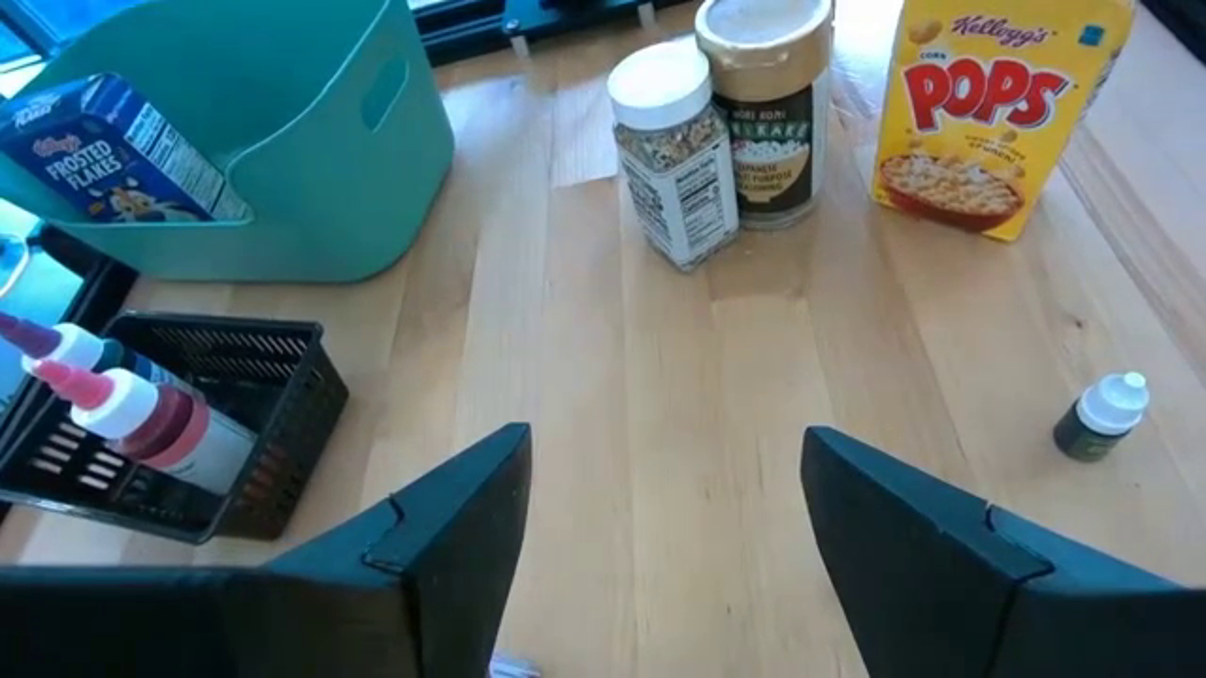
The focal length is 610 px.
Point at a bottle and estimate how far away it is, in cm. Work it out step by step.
Pixel: (161, 426)
Endpoints: (123, 455), (153, 385)
Size in the image = √((153 - 123)² + (455 - 385)²) = 76 px
True size ≈ 3.3 cm
Distance = focal length · true size / size in the image = 610 · 3.3 / 76 = 26.5 cm
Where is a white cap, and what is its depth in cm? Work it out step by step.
Pixel: (660, 83)
Endpoints: (612, 99), (706, 74)
Size in the image = √((706 - 612)² + (99 - 74)²) = 97 px
True size ≈ 4.1 cm
Distance = focal length · true size / size in the image = 610 · 4.1 / 97 = 25.8 cm
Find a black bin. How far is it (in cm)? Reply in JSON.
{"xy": [257, 366], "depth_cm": 35.2}
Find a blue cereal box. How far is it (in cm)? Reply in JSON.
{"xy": [89, 138], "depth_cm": 35.9}
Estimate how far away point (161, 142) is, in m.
0.386
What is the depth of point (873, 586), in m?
0.082
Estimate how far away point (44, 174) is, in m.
0.377
